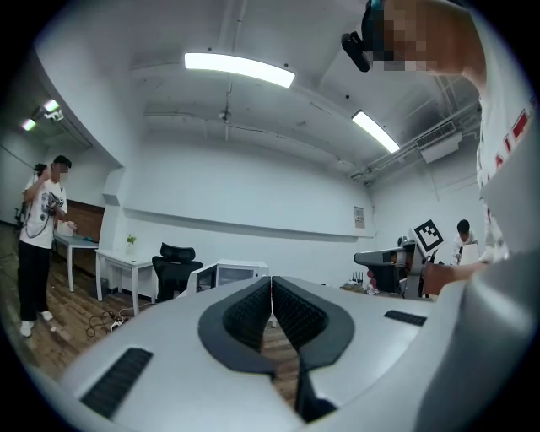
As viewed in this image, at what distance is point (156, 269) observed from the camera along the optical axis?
0.94 metres

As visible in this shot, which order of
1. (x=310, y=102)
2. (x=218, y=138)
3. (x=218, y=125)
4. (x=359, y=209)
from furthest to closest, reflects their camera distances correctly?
(x=359, y=209)
(x=218, y=138)
(x=218, y=125)
(x=310, y=102)

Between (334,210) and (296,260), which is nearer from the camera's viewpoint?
(296,260)

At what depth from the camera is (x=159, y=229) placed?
65.41 inches

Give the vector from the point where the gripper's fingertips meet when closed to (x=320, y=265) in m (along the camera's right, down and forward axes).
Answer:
(0.985, 0.934, 2.244)

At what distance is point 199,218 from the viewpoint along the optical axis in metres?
1.77

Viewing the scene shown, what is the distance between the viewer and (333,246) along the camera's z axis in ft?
8.31

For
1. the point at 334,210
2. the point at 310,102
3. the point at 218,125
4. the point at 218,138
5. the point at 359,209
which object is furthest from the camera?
the point at 359,209

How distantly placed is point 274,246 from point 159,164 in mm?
2485

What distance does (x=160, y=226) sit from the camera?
5.488ft

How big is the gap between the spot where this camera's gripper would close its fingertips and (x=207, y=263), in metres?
2.07

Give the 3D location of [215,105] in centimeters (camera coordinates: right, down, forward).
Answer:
(-88.9, -180.6, 158.8)

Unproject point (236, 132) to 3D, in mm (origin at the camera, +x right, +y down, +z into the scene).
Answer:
(-610, -1525, 2029)

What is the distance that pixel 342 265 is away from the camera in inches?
99.27

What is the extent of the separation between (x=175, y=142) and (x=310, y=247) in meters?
3.25

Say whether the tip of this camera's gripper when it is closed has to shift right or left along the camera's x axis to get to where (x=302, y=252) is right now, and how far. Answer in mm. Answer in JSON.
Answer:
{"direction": "right", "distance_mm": 593}

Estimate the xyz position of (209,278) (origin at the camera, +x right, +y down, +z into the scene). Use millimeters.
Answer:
(-432, 444, 808)

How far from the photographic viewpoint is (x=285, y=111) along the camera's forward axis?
5.758 ft

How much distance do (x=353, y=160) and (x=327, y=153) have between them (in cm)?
82.6

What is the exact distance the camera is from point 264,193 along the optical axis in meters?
2.16

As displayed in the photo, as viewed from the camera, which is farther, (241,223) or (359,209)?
(359,209)

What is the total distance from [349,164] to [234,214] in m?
2.61

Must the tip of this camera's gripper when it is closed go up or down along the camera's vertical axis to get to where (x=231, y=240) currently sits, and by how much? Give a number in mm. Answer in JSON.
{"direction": "down", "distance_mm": 348}

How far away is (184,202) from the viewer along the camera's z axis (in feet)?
5.71

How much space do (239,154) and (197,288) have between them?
7.252 feet

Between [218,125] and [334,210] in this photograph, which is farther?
[334,210]

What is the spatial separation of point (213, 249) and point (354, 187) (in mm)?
3532
